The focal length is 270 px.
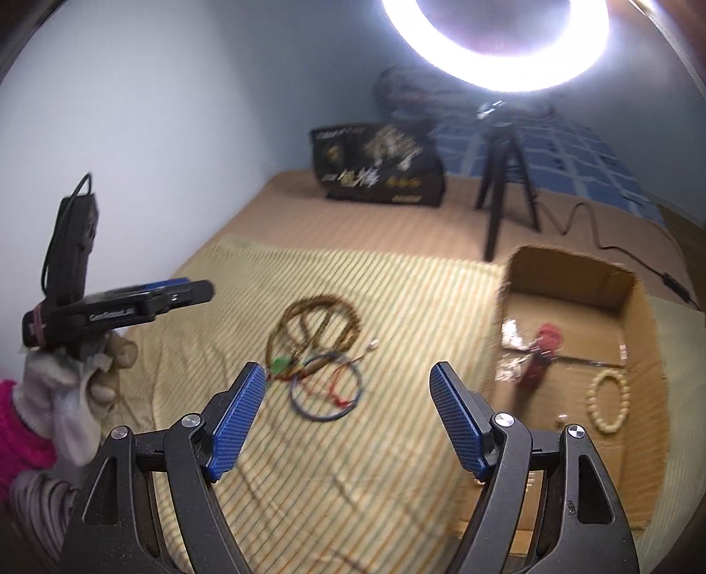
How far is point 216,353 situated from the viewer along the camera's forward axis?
31.4cm

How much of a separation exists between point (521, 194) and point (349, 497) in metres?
0.521

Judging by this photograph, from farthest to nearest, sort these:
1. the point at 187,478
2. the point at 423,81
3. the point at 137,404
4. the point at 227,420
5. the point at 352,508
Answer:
the point at 423,81 > the point at 137,404 > the point at 352,508 > the point at 227,420 > the point at 187,478

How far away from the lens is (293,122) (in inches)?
25.78

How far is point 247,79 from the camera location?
48.2 centimetres

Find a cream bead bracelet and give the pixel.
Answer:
(611, 400)

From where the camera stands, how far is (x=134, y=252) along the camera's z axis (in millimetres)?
409

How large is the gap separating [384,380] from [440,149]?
0.655 m

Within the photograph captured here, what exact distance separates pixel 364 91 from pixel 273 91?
47.7 centimetres

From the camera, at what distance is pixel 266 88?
1.766ft

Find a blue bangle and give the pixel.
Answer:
(327, 387)

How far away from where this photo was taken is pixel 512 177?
47.1 centimetres

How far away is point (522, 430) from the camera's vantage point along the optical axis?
0.062m

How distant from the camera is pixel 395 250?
0.369 metres

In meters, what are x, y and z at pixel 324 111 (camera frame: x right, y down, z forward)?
(-0.074, -0.591, 0.737)

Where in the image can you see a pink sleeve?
(22,433)

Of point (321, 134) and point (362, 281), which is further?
point (321, 134)

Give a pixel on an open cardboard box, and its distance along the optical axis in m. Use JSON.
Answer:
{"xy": [569, 274], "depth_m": 0.215}

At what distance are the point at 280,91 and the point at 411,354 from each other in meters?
0.734

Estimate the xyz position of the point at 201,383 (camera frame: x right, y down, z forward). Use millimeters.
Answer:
(-180, 111, 288)

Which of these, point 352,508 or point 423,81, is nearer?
point 352,508
